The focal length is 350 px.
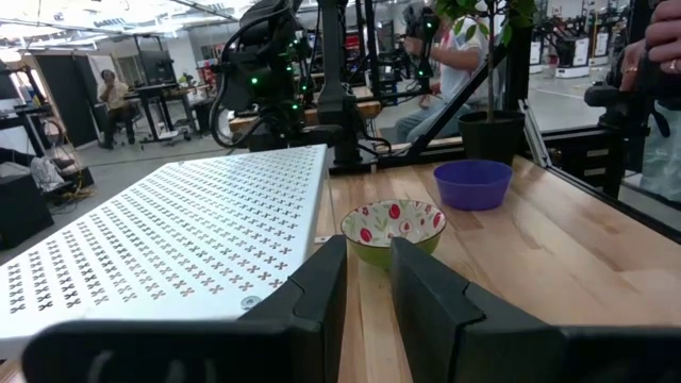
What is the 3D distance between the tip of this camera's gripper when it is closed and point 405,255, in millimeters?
20

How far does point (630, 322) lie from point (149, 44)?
4671mm

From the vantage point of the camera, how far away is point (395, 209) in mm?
443

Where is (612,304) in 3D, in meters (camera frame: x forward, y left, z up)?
(0.294, -0.232, -0.095)

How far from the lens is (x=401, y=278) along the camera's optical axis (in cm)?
9.0

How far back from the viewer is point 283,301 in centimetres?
6.4

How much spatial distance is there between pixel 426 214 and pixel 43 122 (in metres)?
3.95

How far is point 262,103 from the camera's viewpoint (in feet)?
1.62

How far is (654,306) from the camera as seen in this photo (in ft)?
0.94

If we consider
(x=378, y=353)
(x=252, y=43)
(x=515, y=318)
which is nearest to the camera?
(x=515, y=318)

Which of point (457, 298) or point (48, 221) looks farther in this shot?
point (48, 221)

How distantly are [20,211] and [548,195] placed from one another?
349.0 cm

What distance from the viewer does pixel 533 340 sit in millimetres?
41

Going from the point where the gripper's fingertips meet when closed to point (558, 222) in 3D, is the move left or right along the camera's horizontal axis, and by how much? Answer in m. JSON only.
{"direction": "right", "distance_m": 0.256}

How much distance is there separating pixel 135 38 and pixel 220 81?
13.831ft

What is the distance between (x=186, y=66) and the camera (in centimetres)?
389.8

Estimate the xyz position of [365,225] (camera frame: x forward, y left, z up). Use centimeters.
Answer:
(43.1, -2.8, -3.8)

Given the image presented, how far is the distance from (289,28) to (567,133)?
61.5 cm

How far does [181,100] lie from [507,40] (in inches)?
160.83

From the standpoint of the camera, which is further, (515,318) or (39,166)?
(39,166)

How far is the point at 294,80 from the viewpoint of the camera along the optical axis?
20.32 inches

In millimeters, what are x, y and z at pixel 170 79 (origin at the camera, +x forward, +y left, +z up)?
(3927, 1980, 1326)

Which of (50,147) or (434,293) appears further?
(50,147)

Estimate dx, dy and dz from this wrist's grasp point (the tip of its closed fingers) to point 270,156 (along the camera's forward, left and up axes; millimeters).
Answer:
(249, 86, 58)

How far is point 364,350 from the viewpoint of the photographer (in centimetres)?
28.7

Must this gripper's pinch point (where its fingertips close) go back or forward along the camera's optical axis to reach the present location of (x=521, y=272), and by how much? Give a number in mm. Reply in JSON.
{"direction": "forward", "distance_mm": 239}

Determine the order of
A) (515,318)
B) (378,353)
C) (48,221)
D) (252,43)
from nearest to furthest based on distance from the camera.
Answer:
1. (515,318)
2. (378,353)
3. (252,43)
4. (48,221)
